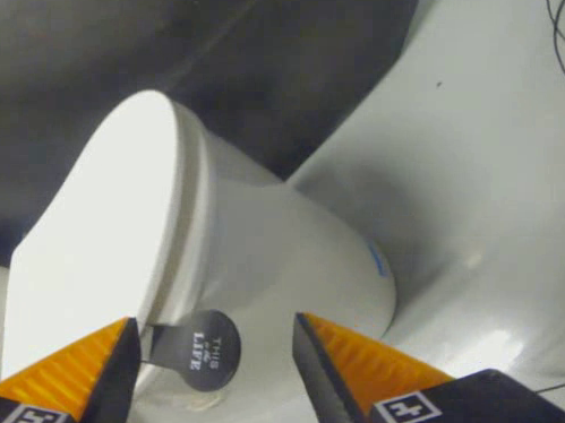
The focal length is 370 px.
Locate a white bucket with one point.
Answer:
(300, 258)

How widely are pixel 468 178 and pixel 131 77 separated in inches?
16.00

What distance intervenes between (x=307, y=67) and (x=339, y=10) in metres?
0.097

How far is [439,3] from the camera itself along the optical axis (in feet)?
1.263

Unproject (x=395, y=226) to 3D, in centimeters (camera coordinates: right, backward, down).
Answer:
(12.4, -38.6, 2.2)

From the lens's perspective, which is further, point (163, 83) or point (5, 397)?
point (163, 83)

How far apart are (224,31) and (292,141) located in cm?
21.1

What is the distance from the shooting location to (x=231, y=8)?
0.351 meters

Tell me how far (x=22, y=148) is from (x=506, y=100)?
0.621 meters

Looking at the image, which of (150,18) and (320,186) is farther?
(320,186)

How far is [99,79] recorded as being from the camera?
0.380 meters

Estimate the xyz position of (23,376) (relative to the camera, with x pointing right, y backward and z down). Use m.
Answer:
(-0.077, -0.082, 0.066)

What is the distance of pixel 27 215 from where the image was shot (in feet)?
1.687

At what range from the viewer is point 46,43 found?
31.9cm

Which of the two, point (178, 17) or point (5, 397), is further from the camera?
point (178, 17)

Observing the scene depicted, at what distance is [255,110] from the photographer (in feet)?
1.534

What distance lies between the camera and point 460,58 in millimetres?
359

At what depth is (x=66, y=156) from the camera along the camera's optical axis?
45.4 cm

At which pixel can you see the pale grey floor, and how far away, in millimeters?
(503, 178), 303 millimeters
